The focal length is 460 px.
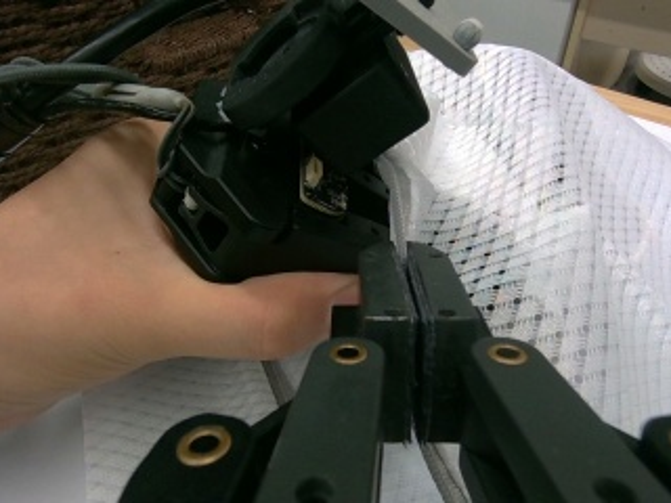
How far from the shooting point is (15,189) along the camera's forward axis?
24.7 centimetres

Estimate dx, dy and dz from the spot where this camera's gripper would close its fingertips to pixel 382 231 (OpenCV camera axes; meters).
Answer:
(0.001, -0.013, 0.037)

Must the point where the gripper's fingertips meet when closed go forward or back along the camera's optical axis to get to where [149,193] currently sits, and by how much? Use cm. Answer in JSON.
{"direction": "forward", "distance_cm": 2.4}

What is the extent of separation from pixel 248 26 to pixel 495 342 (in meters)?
0.29

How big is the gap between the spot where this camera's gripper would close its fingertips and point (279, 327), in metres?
0.03

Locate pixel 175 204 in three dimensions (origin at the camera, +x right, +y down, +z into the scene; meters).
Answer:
(-0.043, -0.013, 0.126)

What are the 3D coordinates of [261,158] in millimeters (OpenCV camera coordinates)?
(-20, -25, 124)

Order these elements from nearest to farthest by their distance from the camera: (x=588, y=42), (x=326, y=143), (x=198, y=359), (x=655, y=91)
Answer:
(x=326, y=143) < (x=198, y=359) < (x=588, y=42) < (x=655, y=91)

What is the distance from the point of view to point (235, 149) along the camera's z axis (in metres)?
0.12

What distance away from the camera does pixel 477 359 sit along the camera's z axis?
68 mm

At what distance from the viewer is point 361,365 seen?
67mm

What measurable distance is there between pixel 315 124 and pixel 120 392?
144 mm

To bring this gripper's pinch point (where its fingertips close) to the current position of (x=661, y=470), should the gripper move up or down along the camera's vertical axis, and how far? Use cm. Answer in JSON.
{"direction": "down", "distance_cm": 1.9}

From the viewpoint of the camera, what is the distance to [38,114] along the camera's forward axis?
0.409 ft

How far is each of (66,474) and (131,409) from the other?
0.094 ft

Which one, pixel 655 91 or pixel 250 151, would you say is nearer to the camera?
pixel 250 151

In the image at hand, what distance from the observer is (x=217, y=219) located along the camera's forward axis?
0.396 feet

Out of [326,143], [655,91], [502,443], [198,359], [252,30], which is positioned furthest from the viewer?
[655,91]

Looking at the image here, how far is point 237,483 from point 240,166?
0.08m

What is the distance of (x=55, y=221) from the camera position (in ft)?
0.42

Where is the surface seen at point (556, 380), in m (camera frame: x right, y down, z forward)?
(0.031, 0.018, 0.062)

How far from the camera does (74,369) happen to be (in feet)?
0.41

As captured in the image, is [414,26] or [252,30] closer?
[414,26]

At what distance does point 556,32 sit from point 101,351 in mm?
1452

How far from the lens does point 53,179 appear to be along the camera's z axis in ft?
0.45

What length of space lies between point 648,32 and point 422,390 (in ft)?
4.66

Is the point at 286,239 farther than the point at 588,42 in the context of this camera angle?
No
